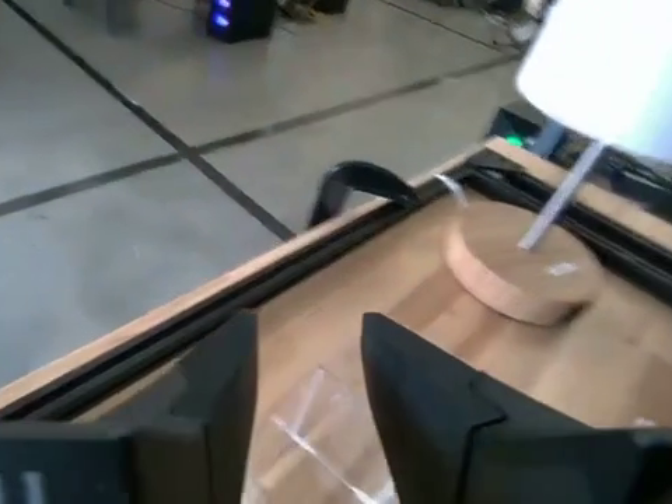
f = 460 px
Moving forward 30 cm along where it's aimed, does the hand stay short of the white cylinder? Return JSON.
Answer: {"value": false}
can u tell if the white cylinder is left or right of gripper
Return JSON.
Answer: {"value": "right"}
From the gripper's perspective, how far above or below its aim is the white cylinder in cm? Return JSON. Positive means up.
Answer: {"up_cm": 6.9}
